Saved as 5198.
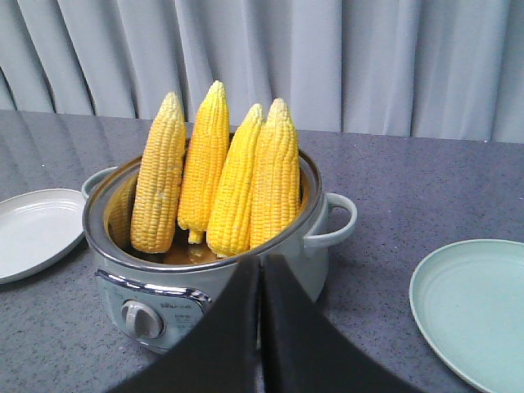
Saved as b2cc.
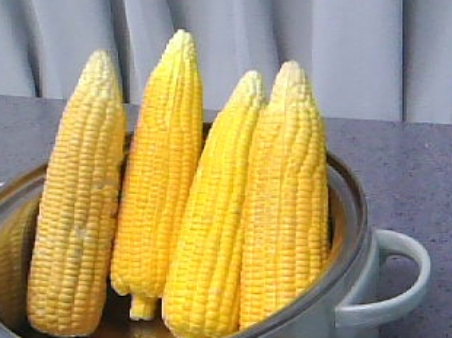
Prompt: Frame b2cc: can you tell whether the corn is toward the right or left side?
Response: left

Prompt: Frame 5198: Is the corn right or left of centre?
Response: left

